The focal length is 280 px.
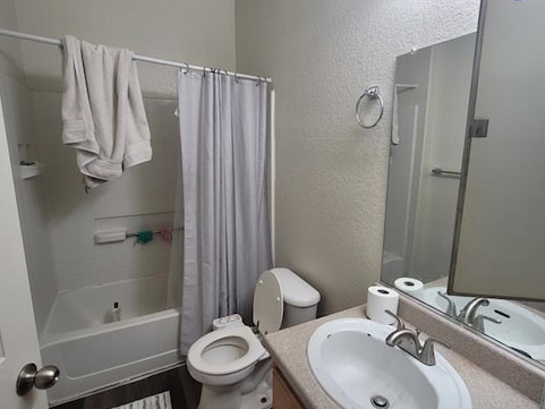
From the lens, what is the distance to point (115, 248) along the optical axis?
2.36 m

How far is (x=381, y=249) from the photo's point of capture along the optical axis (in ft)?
3.98

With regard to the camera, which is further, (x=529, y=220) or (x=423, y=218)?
(x=423, y=218)

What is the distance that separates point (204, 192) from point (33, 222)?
3.49 ft

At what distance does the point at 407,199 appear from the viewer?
109cm

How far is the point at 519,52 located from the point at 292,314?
4.40 feet

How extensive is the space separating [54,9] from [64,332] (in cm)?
217

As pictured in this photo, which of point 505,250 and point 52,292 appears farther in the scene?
point 52,292

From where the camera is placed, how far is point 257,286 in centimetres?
179

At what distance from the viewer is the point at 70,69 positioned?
138cm

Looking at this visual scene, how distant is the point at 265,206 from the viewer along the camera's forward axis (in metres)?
1.97

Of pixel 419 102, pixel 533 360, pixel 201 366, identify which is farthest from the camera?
pixel 201 366

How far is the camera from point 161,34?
215 cm

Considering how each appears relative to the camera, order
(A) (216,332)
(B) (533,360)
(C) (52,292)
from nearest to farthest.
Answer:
(B) (533,360) → (A) (216,332) → (C) (52,292)

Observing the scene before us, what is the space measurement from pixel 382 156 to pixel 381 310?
1.99 feet

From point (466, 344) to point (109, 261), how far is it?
244 cm

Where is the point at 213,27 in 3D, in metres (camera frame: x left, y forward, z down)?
(0.48, 2.29, -1.46)

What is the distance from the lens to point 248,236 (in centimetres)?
195

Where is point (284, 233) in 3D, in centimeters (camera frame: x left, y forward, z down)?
(-8, 189, 19)

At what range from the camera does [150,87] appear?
2.19m

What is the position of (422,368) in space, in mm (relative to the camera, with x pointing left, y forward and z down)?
(-446, 854, 487)

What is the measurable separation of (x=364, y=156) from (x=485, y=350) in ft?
2.59

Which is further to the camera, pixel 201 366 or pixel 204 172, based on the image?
pixel 204 172
